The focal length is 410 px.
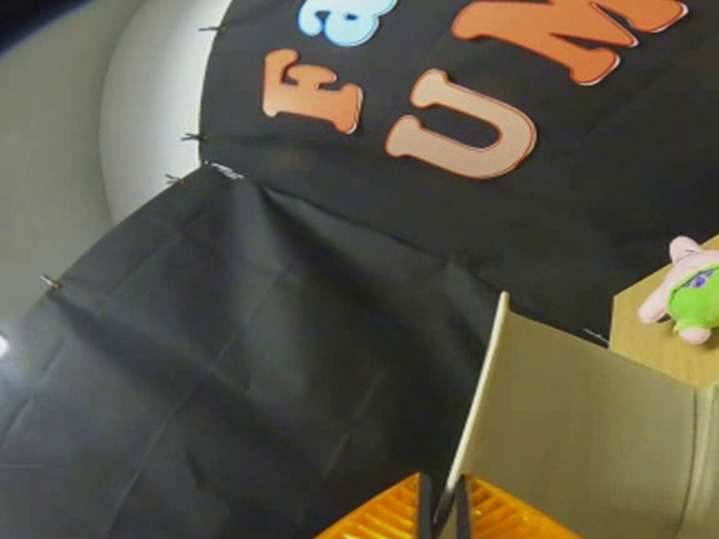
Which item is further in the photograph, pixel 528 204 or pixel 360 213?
pixel 360 213

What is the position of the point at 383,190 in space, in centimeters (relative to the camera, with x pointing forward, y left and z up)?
(103.5, -5.4, 23.3)

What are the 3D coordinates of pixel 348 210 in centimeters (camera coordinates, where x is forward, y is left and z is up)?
(112.6, 3.5, 18.7)

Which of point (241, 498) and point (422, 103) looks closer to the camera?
point (241, 498)

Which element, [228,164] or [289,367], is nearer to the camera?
[289,367]

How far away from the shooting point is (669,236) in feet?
2.329

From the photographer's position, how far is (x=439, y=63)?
0.748 meters

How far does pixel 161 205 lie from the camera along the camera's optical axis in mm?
1007

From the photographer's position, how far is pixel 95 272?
32.96 inches

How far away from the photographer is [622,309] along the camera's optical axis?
2.291 feet

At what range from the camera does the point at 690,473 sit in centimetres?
15.4

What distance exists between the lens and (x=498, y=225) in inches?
37.31

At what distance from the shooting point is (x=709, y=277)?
35.2 cm

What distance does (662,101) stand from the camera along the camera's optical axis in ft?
1.768

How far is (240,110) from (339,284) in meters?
0.634

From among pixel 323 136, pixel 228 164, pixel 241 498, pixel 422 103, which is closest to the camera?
pixel 241 498

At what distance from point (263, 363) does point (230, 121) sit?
2.554ft

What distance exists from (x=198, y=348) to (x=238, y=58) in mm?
841

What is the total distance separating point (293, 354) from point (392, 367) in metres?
0.236

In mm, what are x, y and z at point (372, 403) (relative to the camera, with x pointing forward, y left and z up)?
(863, -21, -337)

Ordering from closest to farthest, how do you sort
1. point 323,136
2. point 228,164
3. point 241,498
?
point 241,498 < point 323,136 < point 228,164

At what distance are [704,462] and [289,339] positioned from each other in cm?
82.1

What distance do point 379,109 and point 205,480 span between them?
3.148ft
